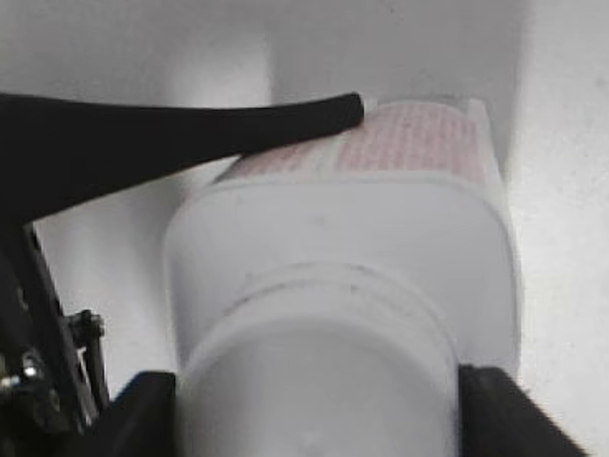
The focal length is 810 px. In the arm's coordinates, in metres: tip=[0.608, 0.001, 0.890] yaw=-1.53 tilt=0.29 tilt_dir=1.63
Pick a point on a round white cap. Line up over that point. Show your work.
Round white cap: pixel (316, 447)
Spot straight below the gripper: (320, 429)
Gap right in the picture ≈ 0.003 m
Gap up in the picture ≈ 0.007 m (measured parallel to the ground, though from here the point appears below the landing spot)
Picture right, in the arm's axes = (cos(yaw), sin(yaw)) = (cos(-1.53), sin(-1.53)) = (0.041, -0.999)
Picture up, in the arm's axes = (-sin(yaw), cos(yaw)) = (0.999, 0.041)
Move = gap right × picture right + gap up × picture up = 0.003 × (0.041, -0.999) + 0.007 × (0.999, 0.041) = (0.007, -0.003) m
New position = tip + move = (0.608, 0.001) + (0.007, -0.003) = (0.615, -0.002) m
Length of the move = √(0.007² + (-0.003)²) = 0.008 m
Lined up before the move (within 0.02 m)? 0.008 < 0.02, so yes
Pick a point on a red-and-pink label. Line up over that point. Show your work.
Red-and-pink label: pixel (406, 144)
Spot straight below the gripper: (320, 429)
Gap right in the picture ≈ 0.005 m
Gap up in the picture ≈ 0.033 m
Picture right, in the arm's axes = (cos(yaw), sin(yaw)) = (cos(-1.53), sin(-1.53)) = (0.041, -0.999)
Picture up, in the arm's axes = (-sin(yaw), cos(yaw)) = (0.999, 0.041)
Move = gap right × picture right + gap up × picture up = 0.005 × (0.041, -0.999) + 0.033 × (0.999, 0.041) = (0.033, -0.004) m
New position = tip + move = (0.608, 0.001) + (0.033, -0.004) = (0.641, -0.003) m
Length of the move = √(0.033² + (-0.004)²) = 0.033 m
Lined up before the move (within 0.02 m)? 0.033 ≥ 0.02, so no
